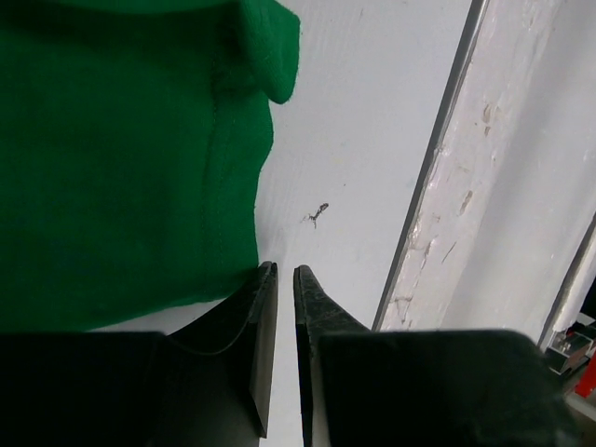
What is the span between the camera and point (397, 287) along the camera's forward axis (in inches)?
9.30

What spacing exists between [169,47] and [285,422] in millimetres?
201

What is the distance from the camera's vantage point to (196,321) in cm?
8.8

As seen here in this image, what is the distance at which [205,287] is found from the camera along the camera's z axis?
13.3 centimetres

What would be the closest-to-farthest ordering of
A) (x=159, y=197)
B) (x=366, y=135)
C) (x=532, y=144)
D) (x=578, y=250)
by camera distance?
1. (x=159, y=197)
2. (x=366, y=135)
3. (x=532, y=144)
4. (x=578, y=250)

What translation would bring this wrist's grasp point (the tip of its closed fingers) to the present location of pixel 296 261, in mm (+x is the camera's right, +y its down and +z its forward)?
(4, -1, 25)

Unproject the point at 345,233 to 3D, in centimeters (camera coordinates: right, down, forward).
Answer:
(2.3, 0.2, 18.9)

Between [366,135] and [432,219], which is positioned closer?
[366,135]

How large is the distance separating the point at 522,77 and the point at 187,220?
0.240 metres

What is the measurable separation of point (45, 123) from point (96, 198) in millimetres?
23

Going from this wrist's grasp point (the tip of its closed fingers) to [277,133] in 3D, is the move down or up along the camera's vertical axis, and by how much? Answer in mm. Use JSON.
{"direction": "up", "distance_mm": 54}

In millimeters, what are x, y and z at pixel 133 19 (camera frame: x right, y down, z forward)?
(-44, -55, 95)

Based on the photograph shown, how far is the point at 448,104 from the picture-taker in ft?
0.674

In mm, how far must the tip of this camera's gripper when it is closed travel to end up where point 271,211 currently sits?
25

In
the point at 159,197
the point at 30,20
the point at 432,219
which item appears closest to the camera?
the point at 30,20

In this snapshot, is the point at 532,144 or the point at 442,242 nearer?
the point at 442,242

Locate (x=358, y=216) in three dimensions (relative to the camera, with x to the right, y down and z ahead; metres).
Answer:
(0.031, -0.006, 0.191)

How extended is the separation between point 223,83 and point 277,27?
29 millimetres

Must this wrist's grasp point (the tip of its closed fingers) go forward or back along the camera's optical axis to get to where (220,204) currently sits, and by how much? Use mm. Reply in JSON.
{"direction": "back", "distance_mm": 22}

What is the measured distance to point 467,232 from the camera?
26.5cm

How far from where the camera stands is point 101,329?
0.123 meters

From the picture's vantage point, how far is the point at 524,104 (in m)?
0.275

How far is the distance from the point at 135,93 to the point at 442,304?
0.847ft

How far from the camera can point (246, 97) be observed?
0.116m

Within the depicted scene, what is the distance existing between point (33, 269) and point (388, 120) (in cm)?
15.7

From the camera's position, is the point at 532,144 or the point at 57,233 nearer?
the point at 57,233

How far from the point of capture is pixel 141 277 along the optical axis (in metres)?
0.120
